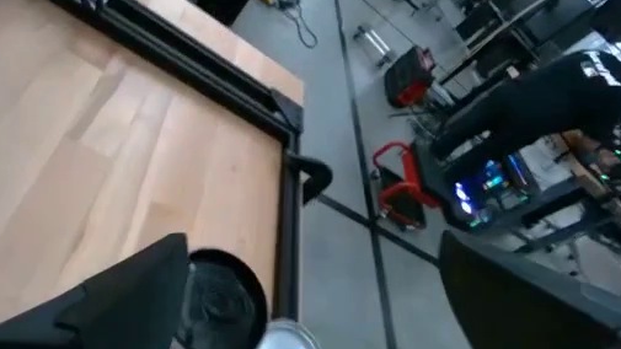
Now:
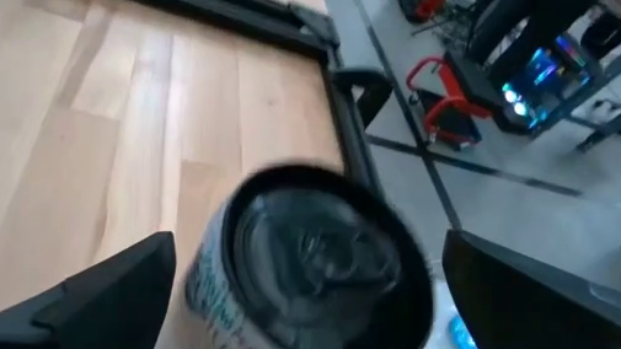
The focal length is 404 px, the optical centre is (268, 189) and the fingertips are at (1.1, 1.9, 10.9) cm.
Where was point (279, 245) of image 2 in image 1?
[193, 293]
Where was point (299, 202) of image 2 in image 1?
[213, 273]
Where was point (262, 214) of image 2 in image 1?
[192, 274]
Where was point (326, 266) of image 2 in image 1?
[212, 307]
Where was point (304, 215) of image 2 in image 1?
[213, 280]
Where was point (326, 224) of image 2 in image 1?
[222, 288]
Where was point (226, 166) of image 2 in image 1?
[185, 212]
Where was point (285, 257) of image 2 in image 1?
[195, 299]
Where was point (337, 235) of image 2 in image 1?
[223, 295]
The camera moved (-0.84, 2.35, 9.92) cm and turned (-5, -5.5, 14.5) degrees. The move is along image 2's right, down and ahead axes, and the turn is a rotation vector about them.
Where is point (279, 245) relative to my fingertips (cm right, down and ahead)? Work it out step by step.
Same point in image 1: (193, 293)
Lens distortion: small
Without the rotation = (193, 293) rotated by (5, 5.5, -14.5) degrees = (256, 266)
Shift in x = 256 - 279 = -23 px
Pixels from centre = 256 - 268 = -12 px
Depth = (focal length * move right - pixels from centre * move ahead) / shift = (404 * (-0.84) - (-12) * 9.92) / (-23) = (-339.36 - (-119.04)) / (-23) = -220.32 / (-23) = 9.6 cm
Right of the camera = (x - centre x) * depth / focal length = (279 - 268) * 9.6 / 404 = 0.3 cm
Down from the camera = (y - centre y) * depth / focal length = (245 - 189) * 9.6 / 404 = 1.3 cm
From the fingertips = (right, down, depth) - fingertips = (0.3, 1.3, 9.6) - (1.1, 1.9, 10.9) = (-0.8, -0.6, -1.3) cm
Between the fingers? yes
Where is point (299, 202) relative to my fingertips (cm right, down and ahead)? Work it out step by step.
Same point in image 1: (213, 273)
Lens distortion: small
Without the rotation = (213, 273) rotated by (5, 5.5, -14.5) degrees = (270, 243)
Shift in y = 243 - 202 = 41 px
Pixels from centre = 243 - 189 = 54 px
Depth = (focal length * move down - pixels from centre * move ahead) / shift = (404 * 2.35 - 54 * 9.92) / 41 = (949.4 - 535.68) / 41 = 413.72 / 41 = 10.1 cm
Right of the camera = (x - centre x) * depth / focal length = (299 - 268) * 10.1 / 404 = 0.8 cm
Down from the camera = (y - centre y) * depth / focal length = (202 - 189) * 10.1 / 404 = 0.3 cm
From the fingertips = (right, down, depth) - fingertips = (0.8, 0.3, 10.1) - (1.1, 1.9, 10.9) = (-0.3, -1.6, -0.8) cm
Between the fingers? maybe
